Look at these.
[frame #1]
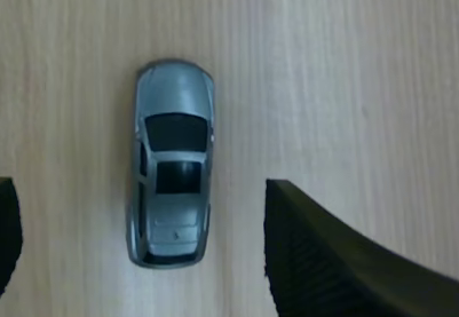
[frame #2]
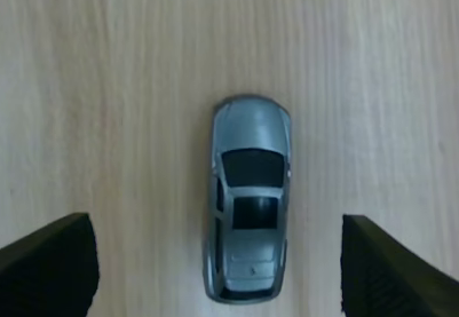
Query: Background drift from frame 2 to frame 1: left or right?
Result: Left
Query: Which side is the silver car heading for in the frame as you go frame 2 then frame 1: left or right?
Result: Left
